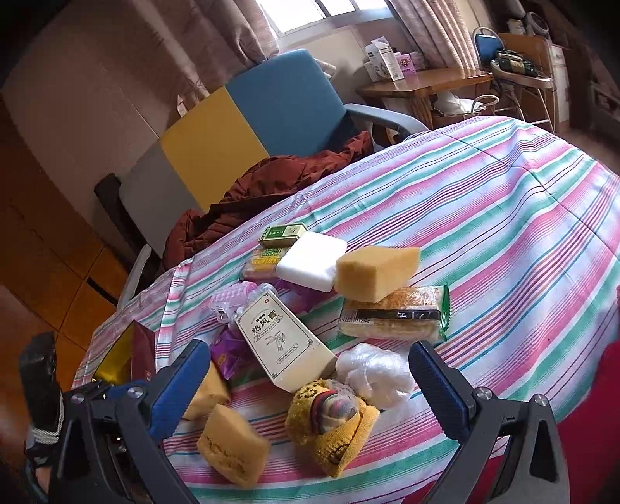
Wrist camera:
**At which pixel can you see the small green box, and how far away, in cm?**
x=283, y=235, 34.1 cm

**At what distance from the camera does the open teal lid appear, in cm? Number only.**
Not in the image.

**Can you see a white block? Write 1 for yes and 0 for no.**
1

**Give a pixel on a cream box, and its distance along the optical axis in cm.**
x=281, y=341, 19.7 cm

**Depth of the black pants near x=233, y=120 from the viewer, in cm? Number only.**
No black pants in view.

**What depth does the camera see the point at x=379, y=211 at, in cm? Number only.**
32.1

